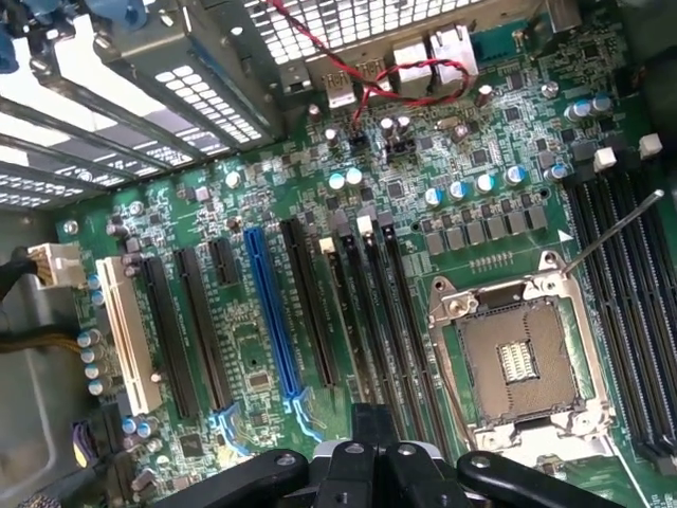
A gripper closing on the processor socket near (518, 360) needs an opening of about 3.1 inches.
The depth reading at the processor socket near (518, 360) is 8.4 inches.
